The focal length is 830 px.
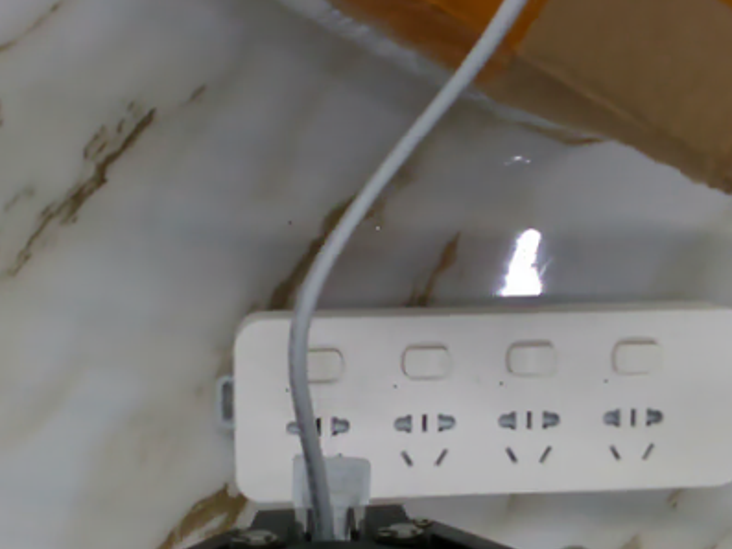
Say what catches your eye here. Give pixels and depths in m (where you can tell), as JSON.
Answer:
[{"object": "socket", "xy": [574, 402], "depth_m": 0.340}, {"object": "power cord", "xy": [369, 194]}]

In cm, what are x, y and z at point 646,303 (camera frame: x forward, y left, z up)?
(35.5, -11.8, -1.2)

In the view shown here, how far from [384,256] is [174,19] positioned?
0.421 feet

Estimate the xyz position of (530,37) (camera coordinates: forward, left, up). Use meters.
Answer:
(0.210, -0.041, 0.059)

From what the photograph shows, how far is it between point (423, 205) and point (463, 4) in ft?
0.497

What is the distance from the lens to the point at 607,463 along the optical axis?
34.5 cm

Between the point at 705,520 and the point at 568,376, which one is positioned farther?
the point at 705,520

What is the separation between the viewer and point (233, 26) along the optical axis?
338 mm

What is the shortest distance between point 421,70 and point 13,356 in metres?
0.202

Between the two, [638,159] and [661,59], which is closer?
[661,59]

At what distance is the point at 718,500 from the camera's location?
0.384 m

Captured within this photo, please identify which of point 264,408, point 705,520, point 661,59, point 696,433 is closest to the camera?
point 661,59

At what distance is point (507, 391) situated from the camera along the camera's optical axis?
336mm

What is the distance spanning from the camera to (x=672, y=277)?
0.371 metres

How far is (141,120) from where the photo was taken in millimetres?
338

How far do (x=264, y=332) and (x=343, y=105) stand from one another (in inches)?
3.94

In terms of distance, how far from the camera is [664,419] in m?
0.346

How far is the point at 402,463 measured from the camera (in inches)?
13.15
